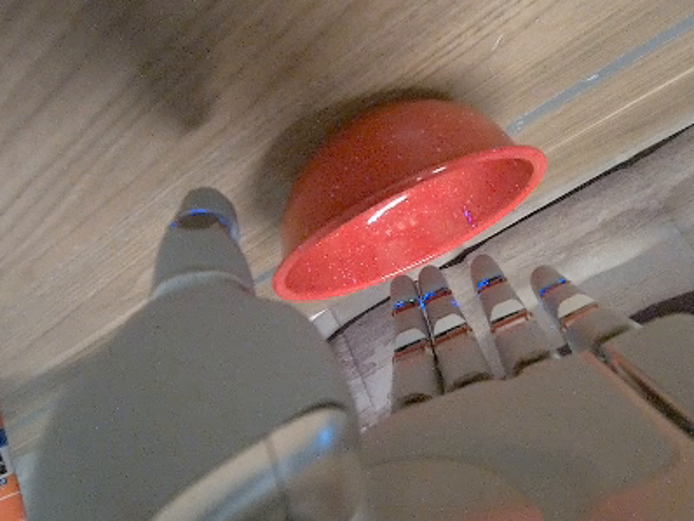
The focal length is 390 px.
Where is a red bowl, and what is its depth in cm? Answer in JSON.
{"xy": [417, 173], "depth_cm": 14.6}
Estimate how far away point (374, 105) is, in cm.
18.7
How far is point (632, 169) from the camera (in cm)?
47.9
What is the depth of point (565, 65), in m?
0.229
